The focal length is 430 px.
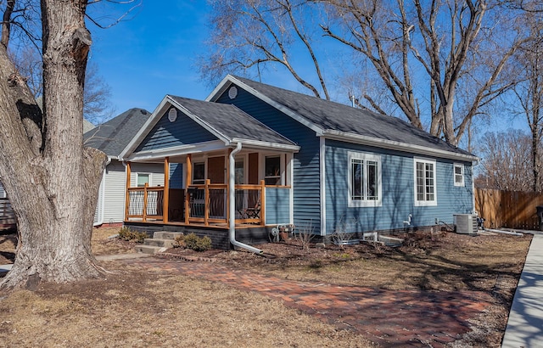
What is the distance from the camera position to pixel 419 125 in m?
25.6

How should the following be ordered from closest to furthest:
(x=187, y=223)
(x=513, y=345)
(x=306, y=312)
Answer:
(x=513, y=345)
(x=306, y=312)
(x=187, y=223)

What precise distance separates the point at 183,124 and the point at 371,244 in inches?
247

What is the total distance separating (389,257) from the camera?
9898 millimetres

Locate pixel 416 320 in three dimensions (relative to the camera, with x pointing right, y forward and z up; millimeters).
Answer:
(1666, 4949, -1686)

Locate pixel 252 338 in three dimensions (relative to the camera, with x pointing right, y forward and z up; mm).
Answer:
(-188, 4234, -1618)

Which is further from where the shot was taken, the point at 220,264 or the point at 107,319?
the point at 220,264

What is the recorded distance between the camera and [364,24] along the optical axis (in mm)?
23344

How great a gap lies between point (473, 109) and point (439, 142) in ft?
28.8

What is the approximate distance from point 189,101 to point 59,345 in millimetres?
9388

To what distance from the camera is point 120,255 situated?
10500 mm

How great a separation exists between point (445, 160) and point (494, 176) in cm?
1670

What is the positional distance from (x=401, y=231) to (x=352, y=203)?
2893mm

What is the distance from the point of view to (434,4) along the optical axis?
22.8 meters

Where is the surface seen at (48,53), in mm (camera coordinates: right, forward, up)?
(-3129, 6035, 1686)

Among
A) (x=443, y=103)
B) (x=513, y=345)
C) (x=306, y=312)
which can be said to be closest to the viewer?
(x=513, y=345)

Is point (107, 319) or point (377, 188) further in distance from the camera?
point (377, 188)

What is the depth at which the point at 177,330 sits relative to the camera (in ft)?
14.4

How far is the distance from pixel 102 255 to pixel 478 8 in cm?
2020

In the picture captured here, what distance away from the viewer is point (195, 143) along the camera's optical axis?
39.3 feet

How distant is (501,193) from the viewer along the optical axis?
66.3 feet

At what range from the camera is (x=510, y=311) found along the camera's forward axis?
5.34 metres

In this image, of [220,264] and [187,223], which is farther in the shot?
[187,223]
